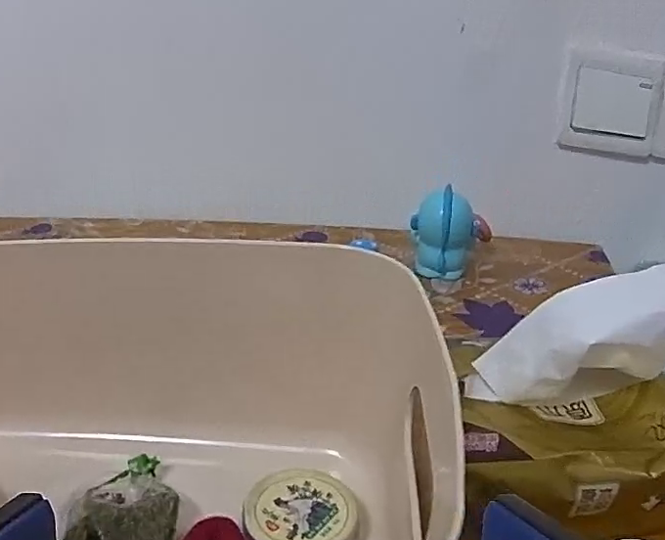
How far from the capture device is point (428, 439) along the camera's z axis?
10.12 inches

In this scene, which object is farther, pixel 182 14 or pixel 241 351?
pixel 182 14

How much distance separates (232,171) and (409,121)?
0.516ft

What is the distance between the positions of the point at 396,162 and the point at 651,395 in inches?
13.29

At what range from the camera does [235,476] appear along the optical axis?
354 millimetres

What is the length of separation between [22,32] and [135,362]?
1.226 feet

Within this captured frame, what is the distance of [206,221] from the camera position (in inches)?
25.39

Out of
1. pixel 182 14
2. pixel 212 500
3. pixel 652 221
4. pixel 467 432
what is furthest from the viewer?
pixel 652 221

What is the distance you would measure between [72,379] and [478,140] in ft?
1.272

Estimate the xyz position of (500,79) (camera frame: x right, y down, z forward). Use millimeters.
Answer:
(138, -157, 576)

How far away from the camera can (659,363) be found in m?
0.322

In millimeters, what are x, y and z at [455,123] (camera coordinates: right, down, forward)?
(103, -122, 597)

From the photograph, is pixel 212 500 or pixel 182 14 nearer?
pixel 212 500

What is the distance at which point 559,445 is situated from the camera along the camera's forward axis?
0.302 meters

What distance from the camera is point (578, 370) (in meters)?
0.307

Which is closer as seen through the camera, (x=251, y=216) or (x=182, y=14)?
(x=182, y=14)

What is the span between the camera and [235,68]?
58.5 centimetres

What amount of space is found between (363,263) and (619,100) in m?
0.359

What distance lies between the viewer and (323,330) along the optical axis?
35.0 cm

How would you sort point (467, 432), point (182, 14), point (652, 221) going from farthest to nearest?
point (652, 221) → point (182, 14) → point (467, 432)

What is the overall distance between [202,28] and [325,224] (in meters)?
0.199

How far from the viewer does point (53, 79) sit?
0.593 m

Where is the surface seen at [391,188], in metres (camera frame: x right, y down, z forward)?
(0.051, -0.070, 0.625)
